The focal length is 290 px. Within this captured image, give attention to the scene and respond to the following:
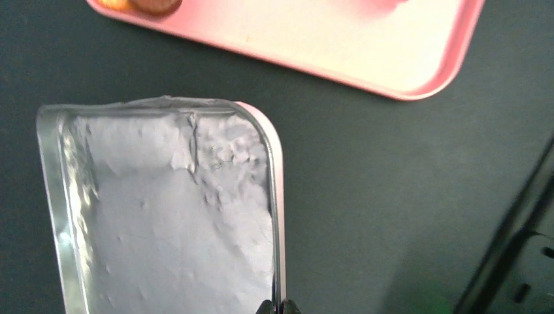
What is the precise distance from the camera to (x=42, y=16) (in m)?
0.247

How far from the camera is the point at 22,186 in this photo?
257mm

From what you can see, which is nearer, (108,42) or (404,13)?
(404,13)

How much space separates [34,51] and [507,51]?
0.387 m

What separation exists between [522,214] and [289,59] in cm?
20.9

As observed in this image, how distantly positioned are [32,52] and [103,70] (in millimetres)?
71

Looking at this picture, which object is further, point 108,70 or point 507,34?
point 108,70

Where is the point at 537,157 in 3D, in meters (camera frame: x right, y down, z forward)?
(0.188, -0.002, 0.205)

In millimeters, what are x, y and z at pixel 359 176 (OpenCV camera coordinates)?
(62, 13, 221)

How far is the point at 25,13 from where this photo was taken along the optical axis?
24.9 centimetres

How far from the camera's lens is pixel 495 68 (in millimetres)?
206

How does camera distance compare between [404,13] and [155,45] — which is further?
[155,45]

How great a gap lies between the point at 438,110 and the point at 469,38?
55mm

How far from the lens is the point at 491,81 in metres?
0.206

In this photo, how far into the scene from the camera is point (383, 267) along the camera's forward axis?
0.222 metres

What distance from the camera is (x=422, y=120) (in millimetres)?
213

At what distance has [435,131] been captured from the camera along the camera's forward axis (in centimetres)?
21.3

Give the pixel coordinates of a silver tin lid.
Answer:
[170, 209]
